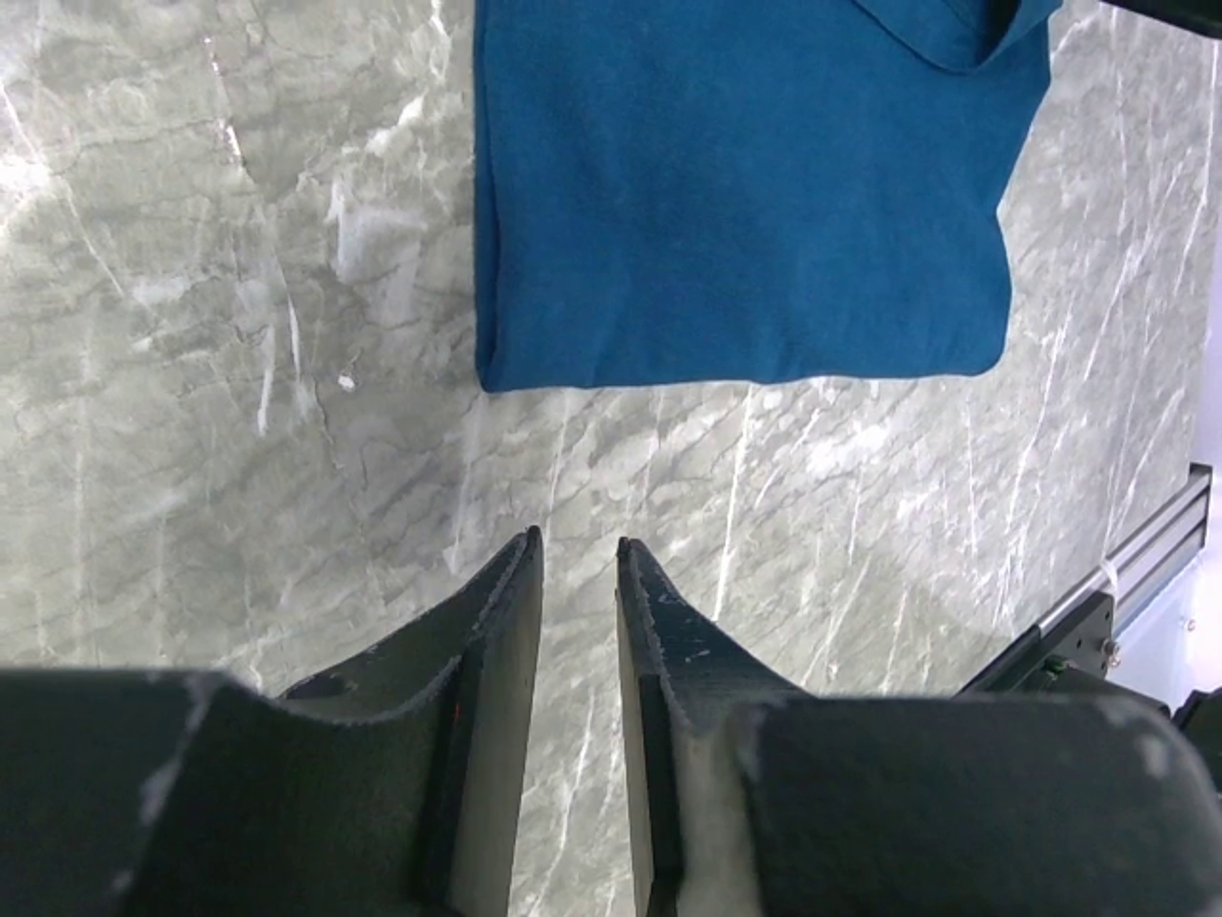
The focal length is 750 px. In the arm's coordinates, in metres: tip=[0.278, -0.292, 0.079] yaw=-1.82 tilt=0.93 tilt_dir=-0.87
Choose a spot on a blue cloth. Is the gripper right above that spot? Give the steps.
Blue cloth: pixel (732, 190)
Spot straight below the gripper: (439, 494)
Error right in the picture ~ 0.083 m
Error up in the picture ~ 0.084 m
Picture right, in the arm's axes = (cos(yaw), sin(yaw)) = (cos(-1.82), sin(-1.82)) = (-0.247, -0.969)
Picture up, in the arm's axes = (-sin(yaw), cos(yaw)) = (0.969, -0.247)
Move = error right * picture right + error up * picture up = 0.083 * (-0.247, -0.969) + 0.084 * (0.969, -0.247) = (0.061, -0.101) m
Goal = tip + move = (0.278, -0.292) + (0.061, -0.101) = (0.339, -0.393) m
Distance to move = sqrt(0.061**2 + (-0.101)**2) = 0.118 m
Lined up (within 0.02 m)? 0.118 >= 0.02, so no
